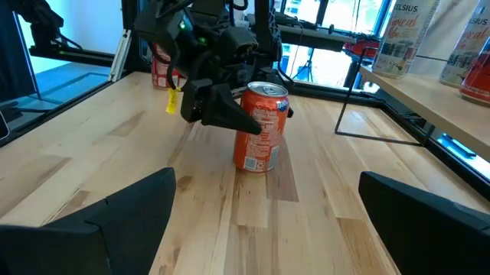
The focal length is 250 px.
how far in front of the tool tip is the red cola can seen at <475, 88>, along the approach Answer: 236 mm or so.
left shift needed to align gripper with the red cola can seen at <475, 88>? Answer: No.
